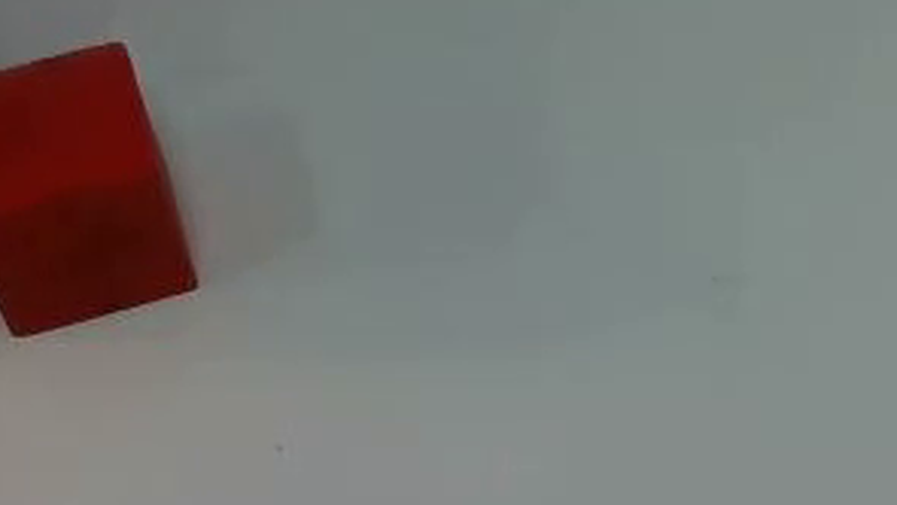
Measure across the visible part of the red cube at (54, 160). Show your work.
True span ≈ 6.7 cm
Edge pixels: (28, 66), (98, 315)
Span in pixels = sqrt((98 - 28)^2 + (315 - 66)^2) = 259 px
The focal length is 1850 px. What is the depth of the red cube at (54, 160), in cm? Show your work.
Distance = focal length * true span / span in pixels = 1850 * 6.7 / 259 = 47.9 cm
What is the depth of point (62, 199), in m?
0.455
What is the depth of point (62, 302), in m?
0.482
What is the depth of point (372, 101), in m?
0.540
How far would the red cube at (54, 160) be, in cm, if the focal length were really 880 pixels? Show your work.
Distance = focal length * true span / span in pixels = 880 * 6.7 / 259 = 22.8 cm
